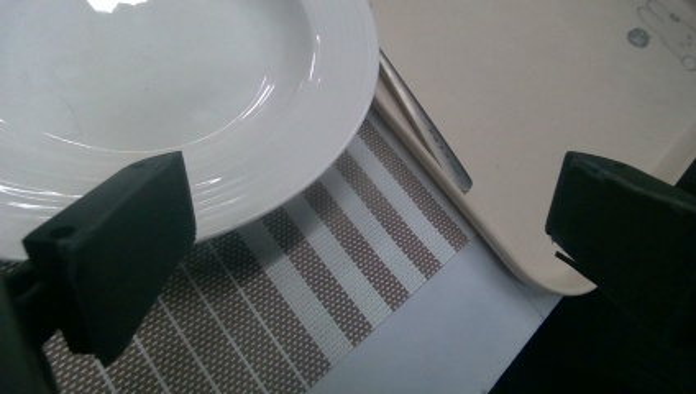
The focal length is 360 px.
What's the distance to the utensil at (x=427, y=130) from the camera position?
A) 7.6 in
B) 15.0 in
A
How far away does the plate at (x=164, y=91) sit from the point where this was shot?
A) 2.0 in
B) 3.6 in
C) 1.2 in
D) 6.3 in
D
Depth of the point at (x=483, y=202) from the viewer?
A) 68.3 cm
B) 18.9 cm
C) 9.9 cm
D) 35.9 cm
B
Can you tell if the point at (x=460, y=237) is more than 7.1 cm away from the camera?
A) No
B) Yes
B
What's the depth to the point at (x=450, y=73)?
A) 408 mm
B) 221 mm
B
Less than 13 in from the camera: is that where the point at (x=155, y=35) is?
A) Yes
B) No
A
